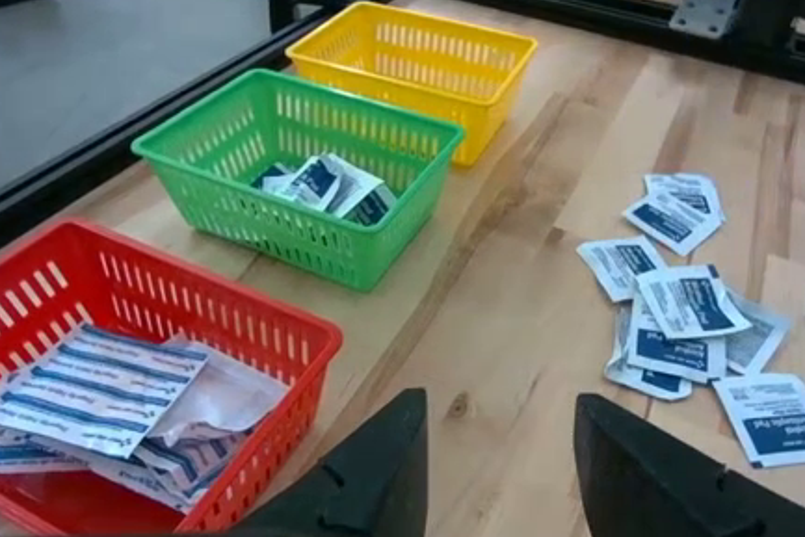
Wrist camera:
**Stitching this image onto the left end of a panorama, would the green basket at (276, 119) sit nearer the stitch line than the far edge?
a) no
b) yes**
a

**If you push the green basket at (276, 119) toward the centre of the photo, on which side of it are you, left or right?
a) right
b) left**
b

